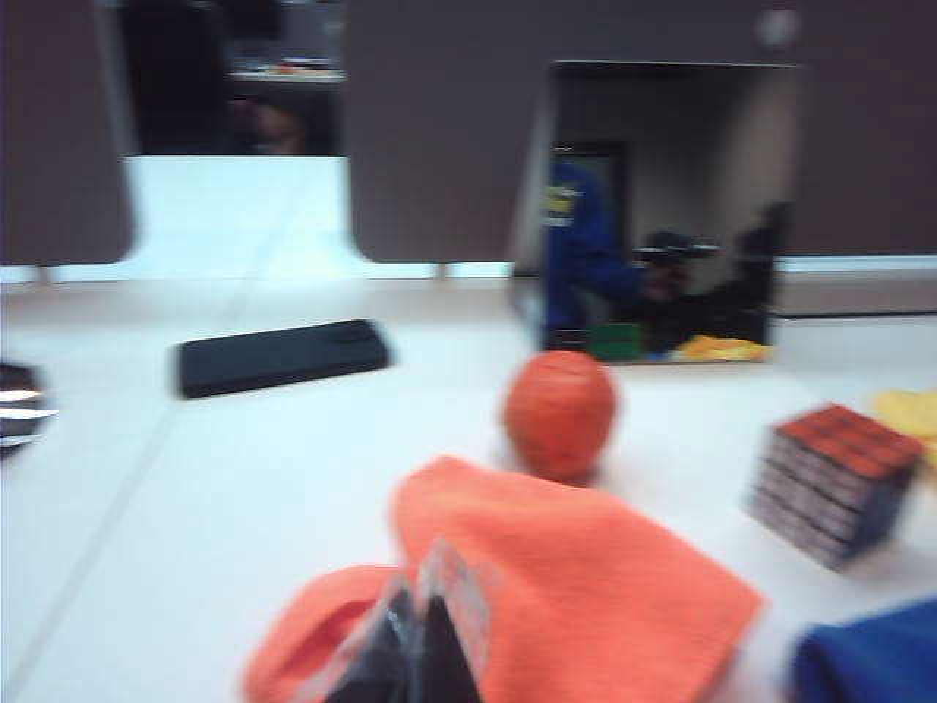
measured depth of the textured ball - 366 mm
the black phone along-axis offset from fingertips - 375 mm
the blue cloth near (876, 659) forward separation from the gripper tips along the tool axis - 104 mm
remaining stroke from fingertips to the orange microfibre rag near (609, 611) - 120 mm
lateral gap from the jaws to the black phone - left by 177 mm
the blue cloth near (876, 659) lateral displacement from the fingertips - right by 160 mm
